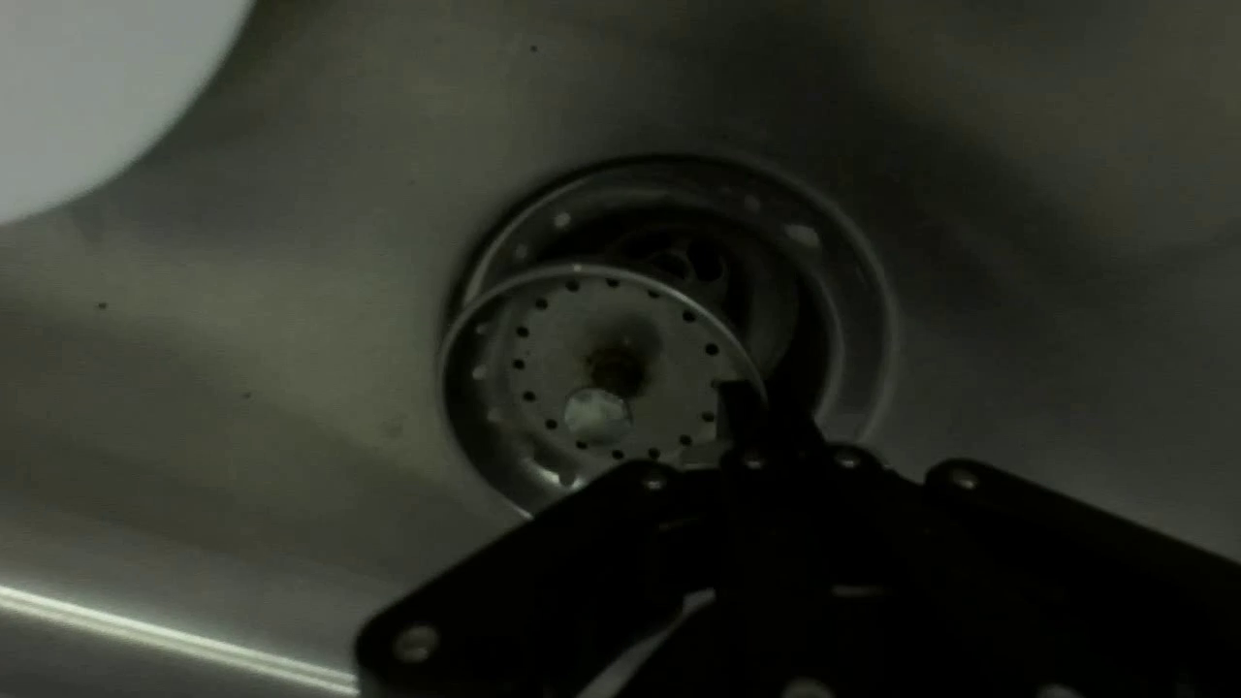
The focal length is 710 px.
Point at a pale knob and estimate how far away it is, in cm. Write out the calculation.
Pixel: (598, 418)
Edges: (565, 406), (628, 430)
Size in the image = sqrt((628 - 565)**2 + (430 - 406)**2) = 67 px
Physical size ~ 1.7 cm
Depth = focal length * physical size / size in the image = 710 * 1.7 / 67 = 18.0 cm
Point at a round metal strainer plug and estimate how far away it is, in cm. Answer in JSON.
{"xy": [621, 331], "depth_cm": 16.8}
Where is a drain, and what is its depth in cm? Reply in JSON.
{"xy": [866, 300], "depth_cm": 17.9}
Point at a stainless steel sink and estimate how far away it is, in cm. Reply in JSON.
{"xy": [292, 292], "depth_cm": 18.5}
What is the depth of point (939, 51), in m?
0.149
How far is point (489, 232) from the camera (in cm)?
17.6
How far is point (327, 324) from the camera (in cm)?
19.0
